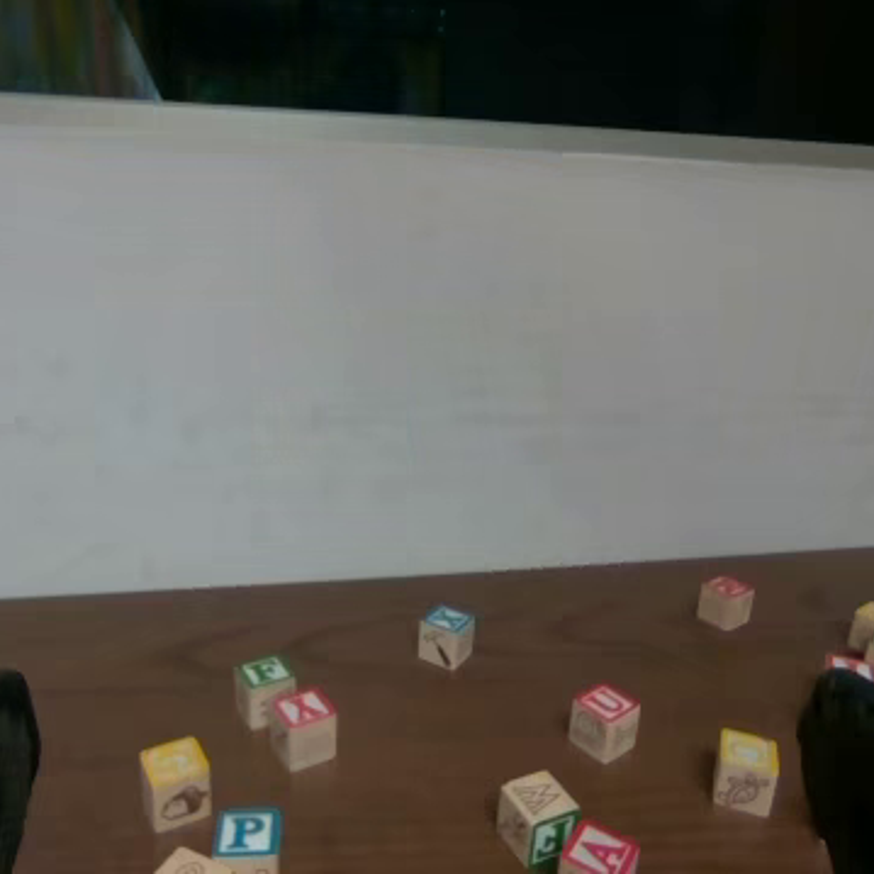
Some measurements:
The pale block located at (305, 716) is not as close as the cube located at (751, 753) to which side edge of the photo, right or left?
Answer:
right
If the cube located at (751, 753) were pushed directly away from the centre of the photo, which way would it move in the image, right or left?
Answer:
right
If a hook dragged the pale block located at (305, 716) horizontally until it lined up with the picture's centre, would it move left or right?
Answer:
right
